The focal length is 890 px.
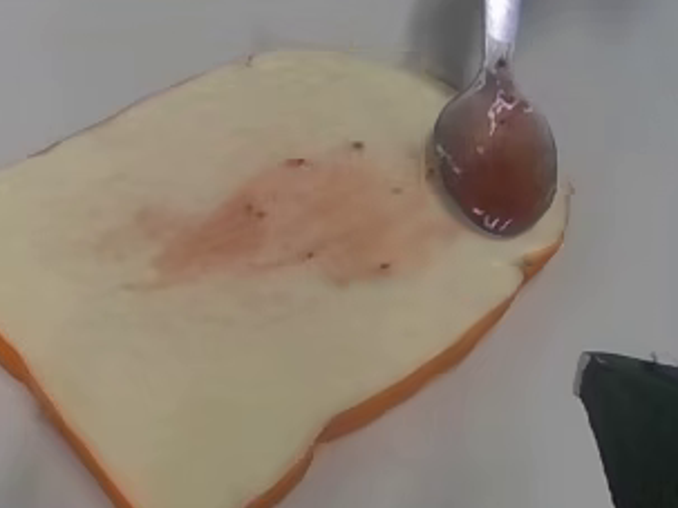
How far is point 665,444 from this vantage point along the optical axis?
0.087m

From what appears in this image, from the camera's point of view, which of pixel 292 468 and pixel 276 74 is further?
pixel 276 74

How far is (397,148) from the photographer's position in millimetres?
229

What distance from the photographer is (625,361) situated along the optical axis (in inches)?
4.00

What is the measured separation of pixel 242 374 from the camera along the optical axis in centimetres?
17.6

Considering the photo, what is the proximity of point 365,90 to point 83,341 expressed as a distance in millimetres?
109

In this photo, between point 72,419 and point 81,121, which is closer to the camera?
point 72,419

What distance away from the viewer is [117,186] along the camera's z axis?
21.0cm

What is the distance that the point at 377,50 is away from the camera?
27.7 centimetres

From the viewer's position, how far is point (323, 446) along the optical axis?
7.00 inches

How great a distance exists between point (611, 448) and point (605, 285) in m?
0.126

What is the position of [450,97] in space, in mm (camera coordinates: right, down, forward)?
(29, -41, 245)

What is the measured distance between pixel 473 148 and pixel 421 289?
0.037m

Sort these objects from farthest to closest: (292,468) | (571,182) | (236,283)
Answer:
(571,182) → (236,283) → (292,468)

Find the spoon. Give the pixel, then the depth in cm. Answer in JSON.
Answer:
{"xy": [500, 135], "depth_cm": 21.1}

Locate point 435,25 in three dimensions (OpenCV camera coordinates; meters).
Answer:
(0.029, -0.071, 0.288)

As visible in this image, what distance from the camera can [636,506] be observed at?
0.303ft
